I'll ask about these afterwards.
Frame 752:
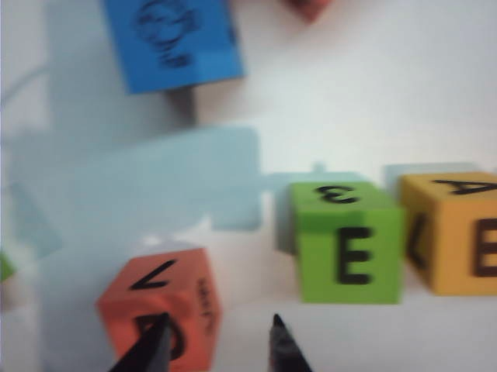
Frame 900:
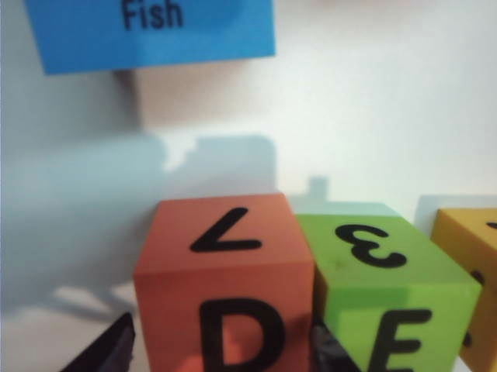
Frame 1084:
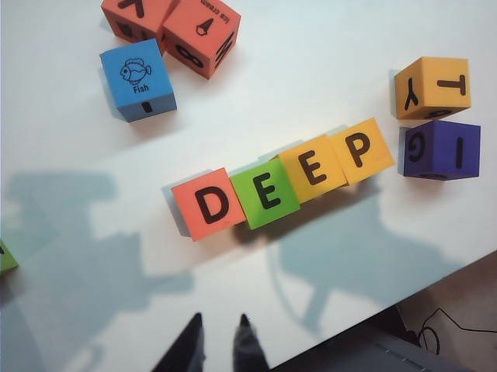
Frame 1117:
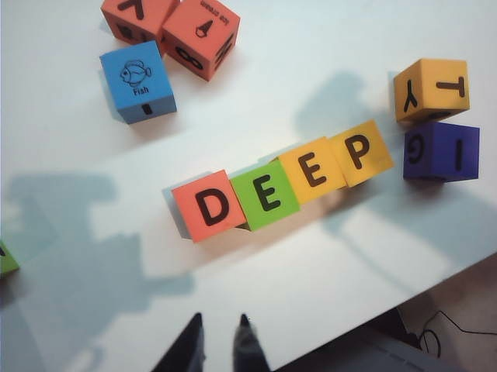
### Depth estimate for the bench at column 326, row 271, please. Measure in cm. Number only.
36.8

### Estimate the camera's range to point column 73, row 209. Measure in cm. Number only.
33.6

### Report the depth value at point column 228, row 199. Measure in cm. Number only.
30.9

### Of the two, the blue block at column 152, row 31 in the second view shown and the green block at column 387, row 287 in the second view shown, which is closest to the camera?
blue block

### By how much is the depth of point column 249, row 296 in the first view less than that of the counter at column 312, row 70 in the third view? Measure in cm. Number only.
14.5

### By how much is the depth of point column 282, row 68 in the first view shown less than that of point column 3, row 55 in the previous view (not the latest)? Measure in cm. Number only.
14.0

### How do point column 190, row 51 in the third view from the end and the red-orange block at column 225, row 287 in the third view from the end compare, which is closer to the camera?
point column 190, row 51 in the third view from the end

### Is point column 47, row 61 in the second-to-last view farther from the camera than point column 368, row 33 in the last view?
no

